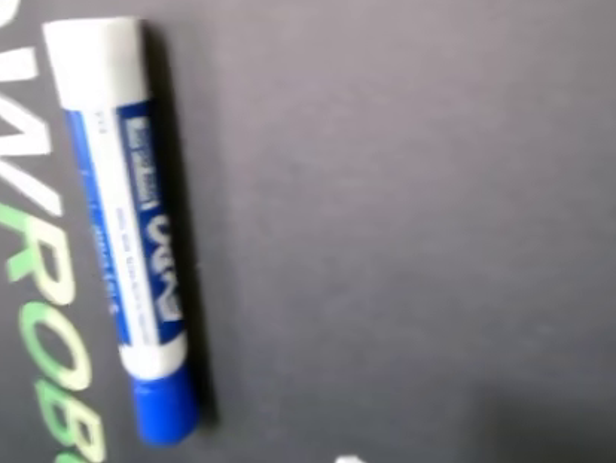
> depth from camera for the marker at (130,256)
148 millimetres
> Work out how far the point at (546,154) is from the camera's viewpoint.
104 millimetres
> Tell me which of the point at (500,366) and the point at (12,52) sits nearer to the lens.
The point at (500,366)
> closest to cam between the point at (476,313) and the point at (287,380)?
The point at (476,313)
